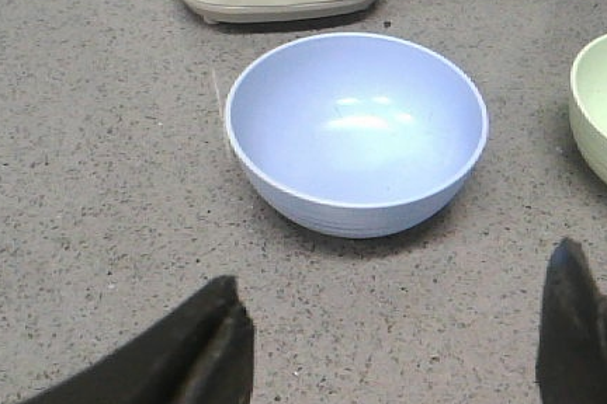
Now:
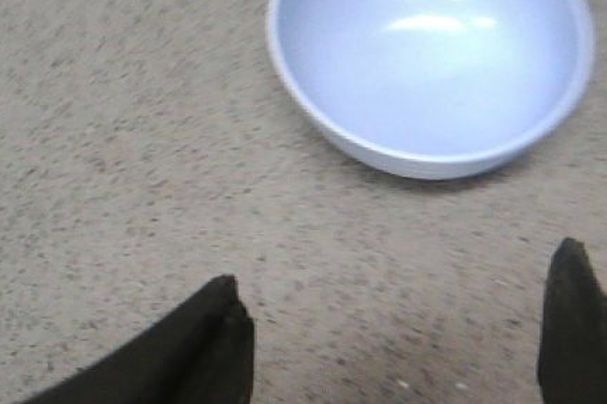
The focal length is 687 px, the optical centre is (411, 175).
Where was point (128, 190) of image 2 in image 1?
[90, 262]
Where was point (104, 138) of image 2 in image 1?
[72, 222]
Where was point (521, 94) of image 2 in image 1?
[436, 174]
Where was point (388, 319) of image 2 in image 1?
[322, 361]
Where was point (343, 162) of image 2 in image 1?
[284, 235]
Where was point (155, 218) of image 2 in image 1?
[112, 285]
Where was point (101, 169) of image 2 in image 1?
[67, 246]
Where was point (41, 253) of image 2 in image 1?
[4, 316]
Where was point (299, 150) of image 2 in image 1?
[246, 227]
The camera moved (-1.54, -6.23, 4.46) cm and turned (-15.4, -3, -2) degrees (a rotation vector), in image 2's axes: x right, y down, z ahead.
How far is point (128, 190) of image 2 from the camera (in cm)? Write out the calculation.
Match in image 1: (90, 262)
Lens distortion: small
With the camera's turn undone = (90, 262) rotated by (15.4, 3, 2) degrees = (132, 66)
Disparity in y = 66 - 190 = -124 px
Pixels from centre = 66 - 175 = -109 px
Depth = (focal length * move down - pixels from centre * move ahead) / disparity = (687 * (-6.23) - (-109) * 4.46) / (-124) = (-4280.01 - (-486.14)) / (-124) = -3793.87 / (-124) = 30.6 cm
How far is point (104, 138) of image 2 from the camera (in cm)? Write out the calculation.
Match in image 1: (72, 222)
Lens distortion: small
With the camera's turn undone = (72, 222) rotated by (15.4, 3, 2) degrees = (111, 25)
Disparity in y = 25 - 138 = -113 px
Pixels from centre = 25 - 175 = -150 px
Depth = (focal length * move down - pixels from centre * move ahead) / disparity = (687 * (-6.23) - (-150) * 4.46) / (-113) = (-4280.01 - (-669)) / (-113) = -3611.01 / (-113) = 32.0 cm
